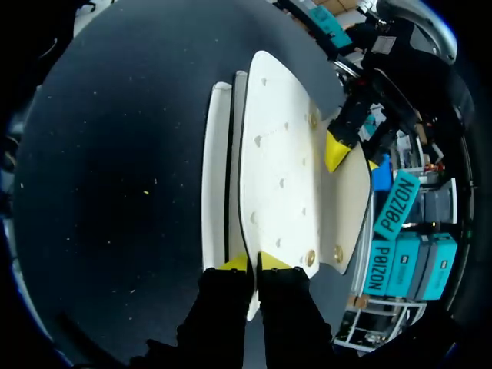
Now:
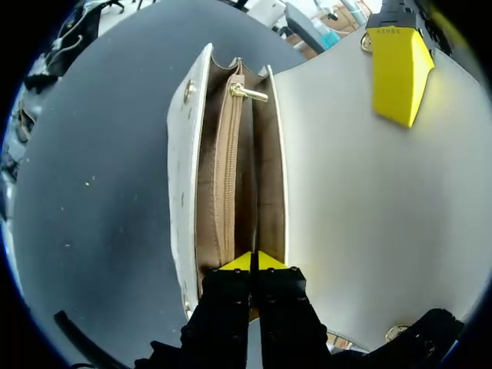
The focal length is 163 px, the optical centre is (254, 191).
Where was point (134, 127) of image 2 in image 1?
[198, 106]
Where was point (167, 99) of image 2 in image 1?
[226, 75]
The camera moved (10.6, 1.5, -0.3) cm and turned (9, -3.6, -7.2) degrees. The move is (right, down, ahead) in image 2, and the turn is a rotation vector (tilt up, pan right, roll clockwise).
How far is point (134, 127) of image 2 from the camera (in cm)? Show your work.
Same point in image 1: (198, 106)
Lens distortion: too large to triangulate
Depth by eye ≈ 13.8 cm
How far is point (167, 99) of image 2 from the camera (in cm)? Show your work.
Same point in image 1: (226, 75)
Lens distortion: too large to triangulate
Depth by eye ≈ 16.4 cm
